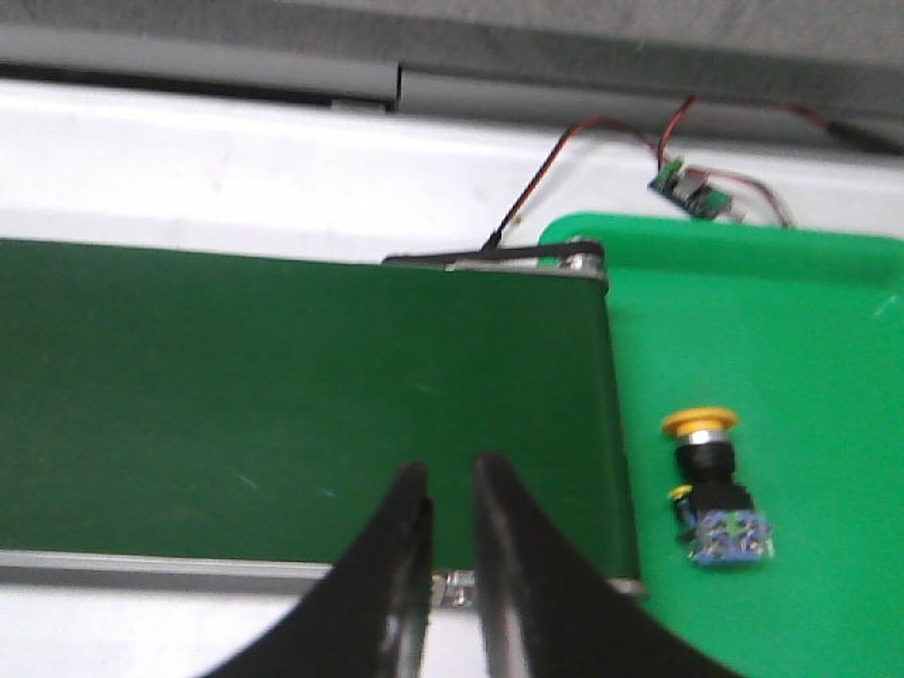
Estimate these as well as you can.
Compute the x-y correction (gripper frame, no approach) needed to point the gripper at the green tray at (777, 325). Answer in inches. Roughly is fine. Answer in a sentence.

In the gripper's frame, pointing the fingers straight at the green tray at (777, 325) calls for a shift of 8 in to the right and 3 in down.

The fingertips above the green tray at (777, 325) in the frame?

No.

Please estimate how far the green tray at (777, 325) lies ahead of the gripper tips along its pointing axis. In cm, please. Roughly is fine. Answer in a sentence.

Ignoring sideways offset, the green tray at (777, 325) is ahead of the fingertips along the gripper's axis by 30 cm.

